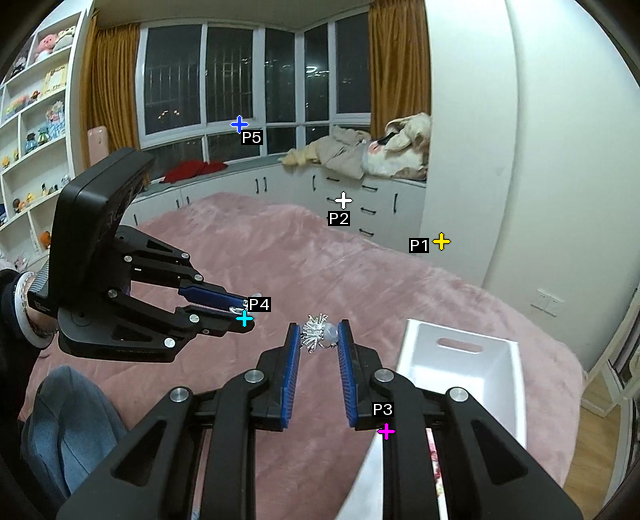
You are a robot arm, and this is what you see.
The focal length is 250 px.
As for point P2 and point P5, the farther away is point P5.
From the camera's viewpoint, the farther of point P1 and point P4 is point P1.
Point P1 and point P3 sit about 45 inches from each other.
